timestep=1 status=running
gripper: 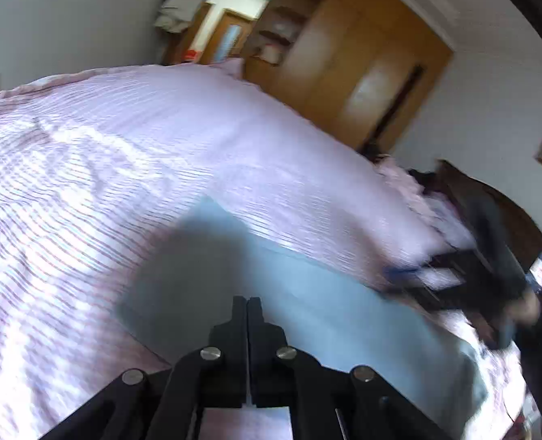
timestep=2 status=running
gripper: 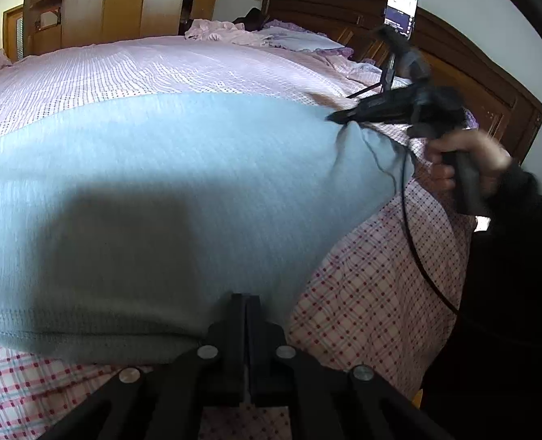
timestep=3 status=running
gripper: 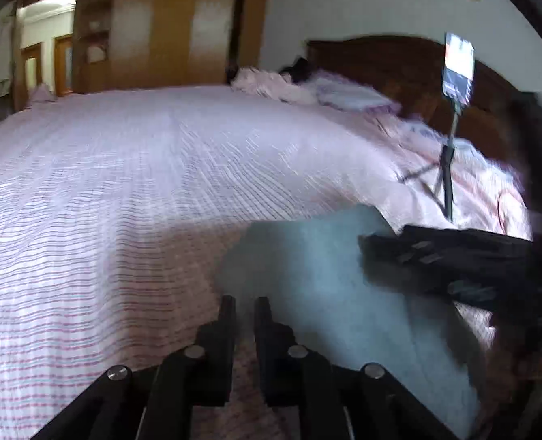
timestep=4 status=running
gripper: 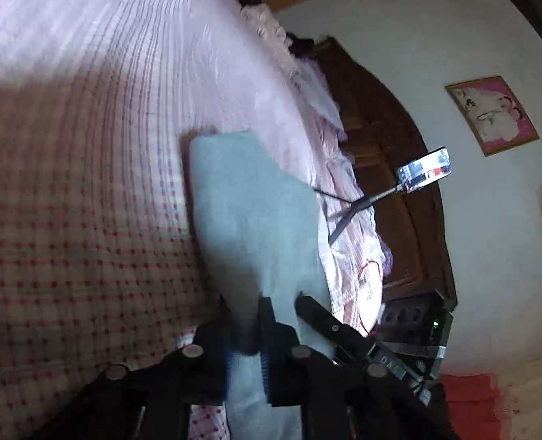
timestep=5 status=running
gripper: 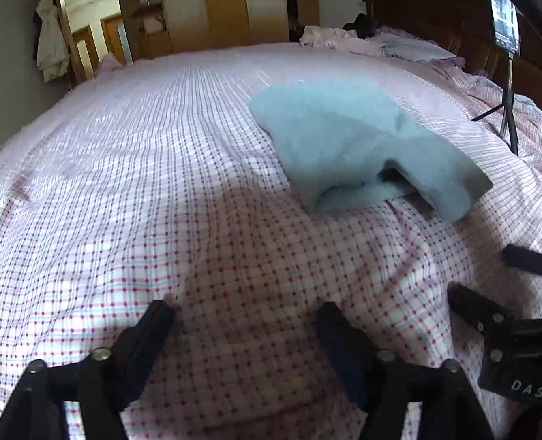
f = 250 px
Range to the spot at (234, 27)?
1979 mm

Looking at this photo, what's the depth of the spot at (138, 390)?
59 mm

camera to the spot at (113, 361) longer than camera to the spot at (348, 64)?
Nope

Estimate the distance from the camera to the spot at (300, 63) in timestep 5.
704 mm

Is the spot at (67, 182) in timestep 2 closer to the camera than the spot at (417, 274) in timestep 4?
Yep

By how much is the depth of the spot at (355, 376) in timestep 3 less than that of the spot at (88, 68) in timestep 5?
1645 mm

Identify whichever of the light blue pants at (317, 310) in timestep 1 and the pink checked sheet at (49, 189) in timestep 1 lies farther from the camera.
The light blue pants

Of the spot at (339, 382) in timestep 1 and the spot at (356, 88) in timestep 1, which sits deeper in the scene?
The spot at (356, 88) in timestep 1

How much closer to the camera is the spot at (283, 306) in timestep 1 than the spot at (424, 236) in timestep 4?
1065 mm

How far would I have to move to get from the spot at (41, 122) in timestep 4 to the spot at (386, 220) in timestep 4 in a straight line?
1475 mm

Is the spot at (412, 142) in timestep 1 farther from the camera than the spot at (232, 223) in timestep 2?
Yep

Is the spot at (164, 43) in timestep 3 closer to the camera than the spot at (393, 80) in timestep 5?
Nope

